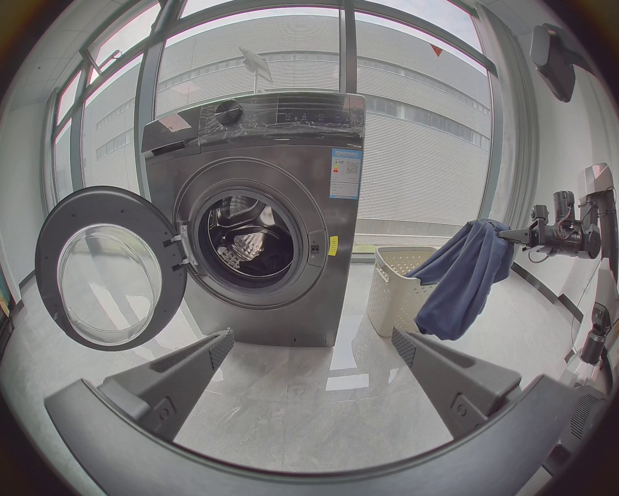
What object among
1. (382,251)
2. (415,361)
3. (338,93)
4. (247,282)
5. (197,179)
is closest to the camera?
(415,361)

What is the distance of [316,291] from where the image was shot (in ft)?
1.616

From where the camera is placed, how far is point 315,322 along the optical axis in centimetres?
55.5

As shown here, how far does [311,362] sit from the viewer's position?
0.583 metres

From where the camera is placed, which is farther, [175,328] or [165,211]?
[175,328]

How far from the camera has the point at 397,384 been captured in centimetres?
46.8

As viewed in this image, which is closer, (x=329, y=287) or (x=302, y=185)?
(x=302, y=185)

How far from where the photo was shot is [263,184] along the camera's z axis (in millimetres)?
370

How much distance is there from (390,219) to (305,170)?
3.544 ft

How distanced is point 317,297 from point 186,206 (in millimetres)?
464

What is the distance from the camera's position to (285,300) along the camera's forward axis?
0.516 m

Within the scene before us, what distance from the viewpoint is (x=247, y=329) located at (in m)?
0.587

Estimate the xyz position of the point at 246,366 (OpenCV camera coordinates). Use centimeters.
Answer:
(-24.3, 46.7, 54.4)

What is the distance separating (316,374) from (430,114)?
1762 millimetres

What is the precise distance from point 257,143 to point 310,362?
73.9 centimetres

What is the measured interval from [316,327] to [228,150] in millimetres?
602

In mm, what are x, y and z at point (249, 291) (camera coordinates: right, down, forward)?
(-188, 139, 505)

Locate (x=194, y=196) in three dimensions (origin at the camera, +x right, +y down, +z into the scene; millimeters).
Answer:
(-302, -133, 377)

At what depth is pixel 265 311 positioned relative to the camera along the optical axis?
536 millimetres

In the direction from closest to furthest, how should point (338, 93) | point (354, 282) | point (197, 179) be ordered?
point (338, 93) < point (197, 179) < point (354, 282)

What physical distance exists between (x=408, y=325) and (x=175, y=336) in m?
1.086

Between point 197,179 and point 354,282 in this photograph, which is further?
point 354,282

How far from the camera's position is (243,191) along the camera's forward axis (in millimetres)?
369
